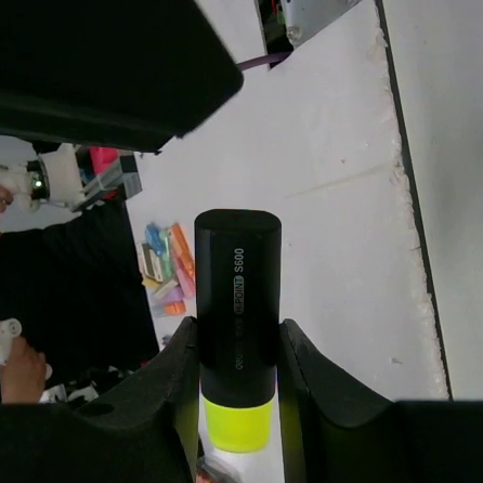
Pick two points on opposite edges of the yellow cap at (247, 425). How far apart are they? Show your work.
Real size ≈ 2.6 cm
Opposite edges: (207, 423), (270, 427)
Size in the image = √((270 − 207)² + (427 − 423)²) = 63 px
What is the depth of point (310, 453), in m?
0.070
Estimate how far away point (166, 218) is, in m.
0.682
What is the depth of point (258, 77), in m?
0.432
